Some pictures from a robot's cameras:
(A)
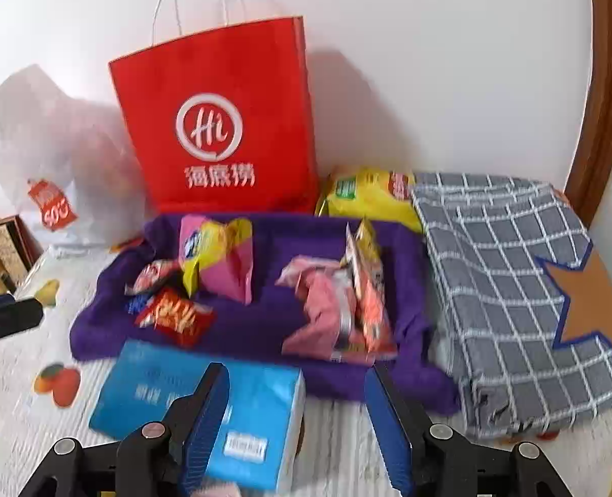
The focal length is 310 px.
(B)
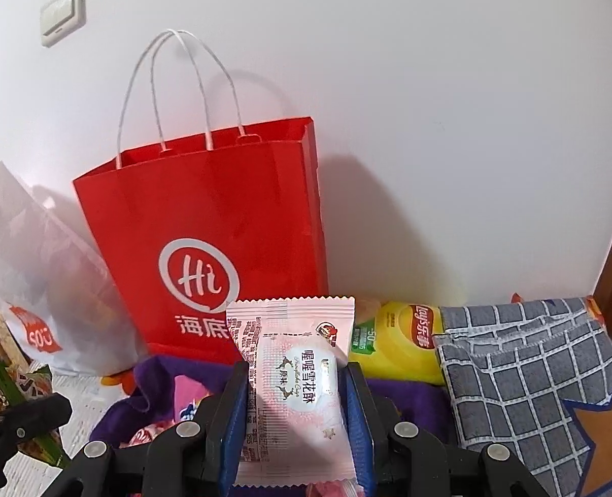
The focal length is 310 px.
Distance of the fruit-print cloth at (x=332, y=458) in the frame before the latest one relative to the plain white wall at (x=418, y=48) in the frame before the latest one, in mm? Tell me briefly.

Close to 482 mm.

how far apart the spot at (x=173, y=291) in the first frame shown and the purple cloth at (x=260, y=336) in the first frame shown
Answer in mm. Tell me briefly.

About 110 mm, straight-line.

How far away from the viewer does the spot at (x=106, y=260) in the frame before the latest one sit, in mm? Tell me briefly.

403 mm from the camera.

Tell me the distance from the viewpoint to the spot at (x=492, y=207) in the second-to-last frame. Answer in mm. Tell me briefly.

Roughly 362 mm from the viewpoint.

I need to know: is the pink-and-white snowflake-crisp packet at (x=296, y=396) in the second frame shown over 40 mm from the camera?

Yes

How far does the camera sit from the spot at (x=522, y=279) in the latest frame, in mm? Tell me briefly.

Approximately 371 mm.

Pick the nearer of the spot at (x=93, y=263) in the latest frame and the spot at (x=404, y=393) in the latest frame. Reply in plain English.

The spot at (x=404, y=393) in the latest frame, by the look of it.

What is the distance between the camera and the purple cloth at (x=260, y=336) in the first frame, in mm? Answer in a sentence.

It's 289 mm away.

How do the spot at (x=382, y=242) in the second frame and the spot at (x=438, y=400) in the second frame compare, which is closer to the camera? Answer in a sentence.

The spot at (x=438, y=400) in the second frame is nearer.

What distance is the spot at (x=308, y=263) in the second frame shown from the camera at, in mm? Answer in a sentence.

Its depth is about 248 mm.

